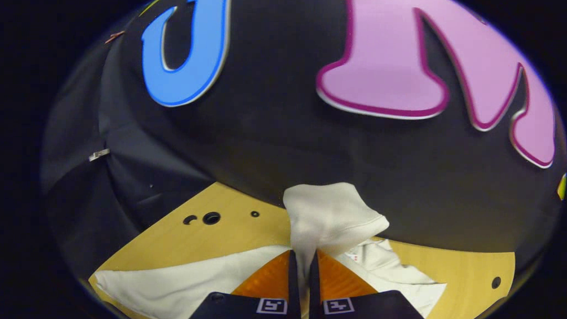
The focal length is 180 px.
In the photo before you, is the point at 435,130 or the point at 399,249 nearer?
the point at 435,130

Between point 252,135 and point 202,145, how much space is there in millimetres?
172

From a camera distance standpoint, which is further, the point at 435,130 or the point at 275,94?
the point at 275,94

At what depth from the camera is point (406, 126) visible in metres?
0.152

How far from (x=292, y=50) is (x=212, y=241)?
17.50 inches

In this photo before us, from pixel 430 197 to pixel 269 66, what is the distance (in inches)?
11.89

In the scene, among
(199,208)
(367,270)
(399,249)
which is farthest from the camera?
(199,208)

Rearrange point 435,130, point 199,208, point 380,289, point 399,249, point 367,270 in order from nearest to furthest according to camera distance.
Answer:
point 435,130 → point 380,289 → point 367,270 → point 399,249 → point 199,208

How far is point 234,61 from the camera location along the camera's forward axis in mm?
189

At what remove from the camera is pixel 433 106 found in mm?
117

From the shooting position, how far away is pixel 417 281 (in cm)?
19.2

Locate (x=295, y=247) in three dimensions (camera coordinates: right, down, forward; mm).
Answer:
(9, 85, 135)

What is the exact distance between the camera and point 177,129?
38.3 cm

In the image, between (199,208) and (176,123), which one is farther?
(199,208)

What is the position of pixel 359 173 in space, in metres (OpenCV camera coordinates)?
(0.108, 0.022, 0.235)

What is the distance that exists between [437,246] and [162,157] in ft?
2.995

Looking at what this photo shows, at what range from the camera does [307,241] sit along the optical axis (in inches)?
5.42

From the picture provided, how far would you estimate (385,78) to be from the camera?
0.129 m

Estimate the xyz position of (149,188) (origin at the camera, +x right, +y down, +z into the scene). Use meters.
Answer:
(-0.598, 0.130, 0.612)

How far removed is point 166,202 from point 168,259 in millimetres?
337

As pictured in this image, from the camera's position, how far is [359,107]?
0.162 metres

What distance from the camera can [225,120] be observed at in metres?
0.279

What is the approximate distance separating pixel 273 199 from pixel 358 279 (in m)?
0.361
